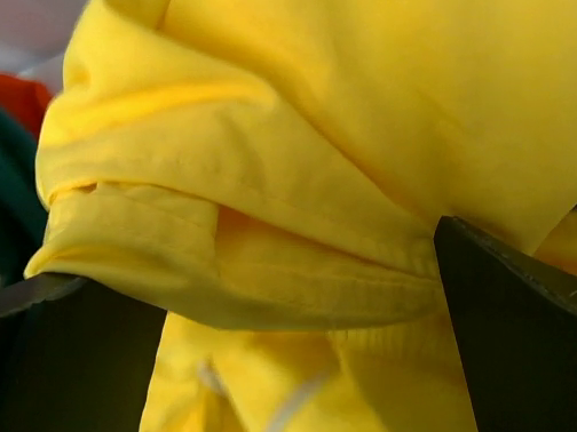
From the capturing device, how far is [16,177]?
0.978ft

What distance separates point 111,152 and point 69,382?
55mm

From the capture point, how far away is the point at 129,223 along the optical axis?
0.105 meters

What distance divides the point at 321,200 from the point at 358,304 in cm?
3.5

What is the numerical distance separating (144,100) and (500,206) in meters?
0.109

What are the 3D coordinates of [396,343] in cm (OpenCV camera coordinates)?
(3.9, 4.5, 15.4)

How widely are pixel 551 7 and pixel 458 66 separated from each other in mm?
28

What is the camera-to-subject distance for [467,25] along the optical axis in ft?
0.367

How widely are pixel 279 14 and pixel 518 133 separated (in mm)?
76

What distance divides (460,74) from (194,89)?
74 mm

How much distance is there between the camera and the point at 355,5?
116 mm

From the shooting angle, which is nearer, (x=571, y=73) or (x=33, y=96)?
(x=571, y=73)

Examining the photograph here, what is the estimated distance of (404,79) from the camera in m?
0.120

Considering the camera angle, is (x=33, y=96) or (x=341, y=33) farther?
(x=33, y=96)

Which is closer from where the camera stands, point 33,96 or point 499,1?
point 499,1

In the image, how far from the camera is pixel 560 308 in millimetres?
75

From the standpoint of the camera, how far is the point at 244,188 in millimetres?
114

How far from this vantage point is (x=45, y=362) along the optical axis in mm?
80

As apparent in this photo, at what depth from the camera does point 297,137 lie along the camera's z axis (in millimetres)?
117

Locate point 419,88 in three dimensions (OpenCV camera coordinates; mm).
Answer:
(38, -37, 120)

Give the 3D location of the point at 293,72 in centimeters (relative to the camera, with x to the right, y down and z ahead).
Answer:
(0.2, -4.1, 12.1)
